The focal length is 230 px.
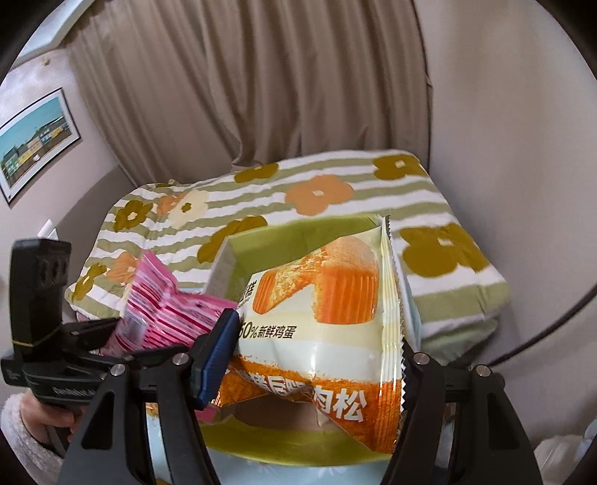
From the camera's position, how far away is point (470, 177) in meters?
0.718

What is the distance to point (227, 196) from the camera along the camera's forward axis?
1124 millimetres

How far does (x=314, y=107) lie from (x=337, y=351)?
132.6cm

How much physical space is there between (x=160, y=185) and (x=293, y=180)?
3.551 feet

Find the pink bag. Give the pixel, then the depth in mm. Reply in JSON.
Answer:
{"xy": [163, 302], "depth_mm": 134}

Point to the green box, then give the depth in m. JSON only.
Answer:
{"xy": [261, 246], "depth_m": 0.372}

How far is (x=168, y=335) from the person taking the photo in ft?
0.418

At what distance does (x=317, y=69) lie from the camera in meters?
0.908

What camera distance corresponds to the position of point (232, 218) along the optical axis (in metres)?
0.977

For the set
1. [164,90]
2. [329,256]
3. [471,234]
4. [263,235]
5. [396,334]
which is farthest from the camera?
[164,90]

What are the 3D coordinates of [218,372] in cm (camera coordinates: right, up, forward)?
(-3.0, -4.4, 7.4)

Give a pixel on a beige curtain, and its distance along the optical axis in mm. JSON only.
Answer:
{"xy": [261, 75], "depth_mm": 929}

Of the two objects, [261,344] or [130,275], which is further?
[130,275]

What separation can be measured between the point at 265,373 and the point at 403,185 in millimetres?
939

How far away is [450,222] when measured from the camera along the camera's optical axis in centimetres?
63.1

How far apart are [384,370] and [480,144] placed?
0.940 meters

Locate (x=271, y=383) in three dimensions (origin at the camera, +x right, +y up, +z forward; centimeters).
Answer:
(-1.1, -5.1, 8.1)

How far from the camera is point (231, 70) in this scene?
88.9 cm

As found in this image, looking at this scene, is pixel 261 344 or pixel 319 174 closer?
pixel 261 344

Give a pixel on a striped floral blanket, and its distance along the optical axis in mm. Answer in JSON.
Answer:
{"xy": [335, 186], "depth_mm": 949}

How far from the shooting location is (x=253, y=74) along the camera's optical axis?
946 mm
